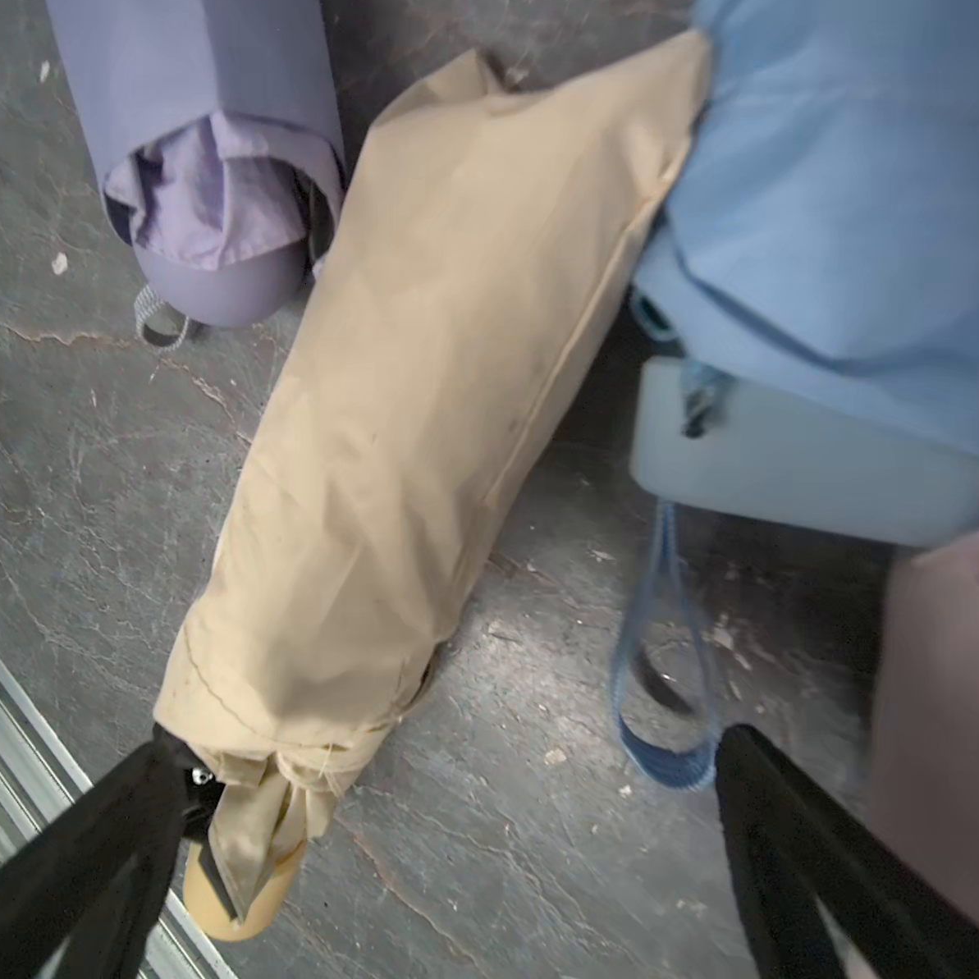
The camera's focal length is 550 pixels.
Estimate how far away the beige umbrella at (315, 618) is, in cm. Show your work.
True size ≈ 17.4 cm
Opposite edges: (187, 908), (551, 89)
Size in pixels = √((551 - 187)² + (908 - 89)²) = 896 px
Distance from the camera = focal length · true size / size in pixels = 550 · 17.4 / 896 = 10.7 cm
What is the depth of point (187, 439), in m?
0.19
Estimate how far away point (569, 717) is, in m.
0.15
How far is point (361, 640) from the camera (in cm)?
11.1
